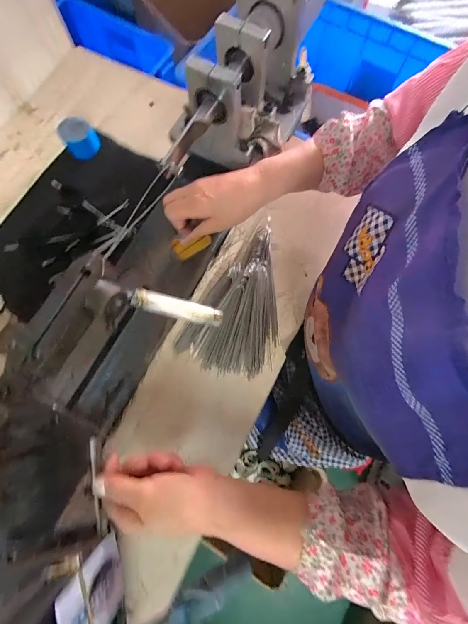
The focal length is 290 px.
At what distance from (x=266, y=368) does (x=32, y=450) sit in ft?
0.944

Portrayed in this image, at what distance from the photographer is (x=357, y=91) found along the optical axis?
75.9 cm

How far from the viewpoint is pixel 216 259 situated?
44.1 centimetres

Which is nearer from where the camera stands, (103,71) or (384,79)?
(103,71)

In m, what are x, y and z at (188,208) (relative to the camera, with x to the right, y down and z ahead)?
(-0.055, -0.124, 0.346)

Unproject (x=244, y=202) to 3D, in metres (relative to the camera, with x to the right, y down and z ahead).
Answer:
(0.013, -0.134, 0.353)

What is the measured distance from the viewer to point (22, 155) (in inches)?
19.25

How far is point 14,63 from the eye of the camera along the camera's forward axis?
479 mm

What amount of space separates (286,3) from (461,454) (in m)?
0.476

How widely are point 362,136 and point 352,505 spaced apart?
40.8cm

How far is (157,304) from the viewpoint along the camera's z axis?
0.943ft

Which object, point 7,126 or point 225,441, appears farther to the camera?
point 7,126

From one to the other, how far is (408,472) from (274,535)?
5.17 inches

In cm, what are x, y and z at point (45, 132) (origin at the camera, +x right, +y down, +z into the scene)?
(-32.8, -31.2, 50.3)

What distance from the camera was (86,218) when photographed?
1.420 feet

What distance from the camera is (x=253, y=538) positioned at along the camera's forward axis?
0.249 meters

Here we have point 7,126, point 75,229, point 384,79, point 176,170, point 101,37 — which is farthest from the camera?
point 101,37

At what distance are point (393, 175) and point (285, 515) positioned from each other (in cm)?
31.4

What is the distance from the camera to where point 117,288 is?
260 mm

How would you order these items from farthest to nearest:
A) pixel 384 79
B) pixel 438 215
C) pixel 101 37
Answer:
pixel 101 37 → pixel 384 79 → pixel 438 215

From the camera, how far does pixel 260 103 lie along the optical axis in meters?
0.377

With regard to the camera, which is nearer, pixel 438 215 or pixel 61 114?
pixel 438 215

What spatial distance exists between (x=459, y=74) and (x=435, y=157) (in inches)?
3.17
